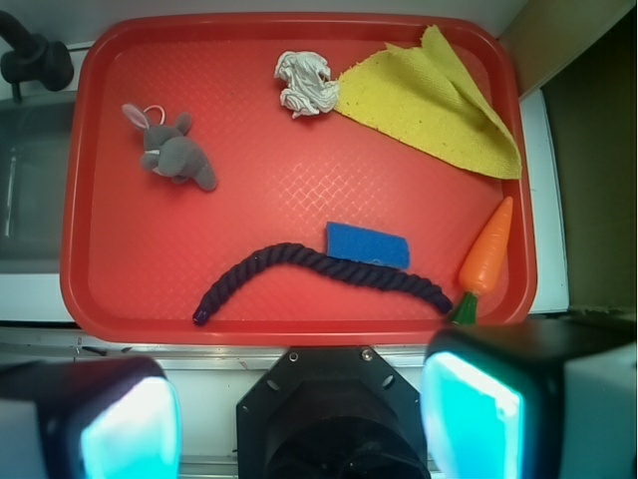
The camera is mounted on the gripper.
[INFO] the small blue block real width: 3 cm
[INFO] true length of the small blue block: 7 cm
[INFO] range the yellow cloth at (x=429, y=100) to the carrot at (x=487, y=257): 15 cm
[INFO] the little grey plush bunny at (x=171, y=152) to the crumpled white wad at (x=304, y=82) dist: 12 cm
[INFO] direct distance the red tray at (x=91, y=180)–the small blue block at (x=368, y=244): 26 cm
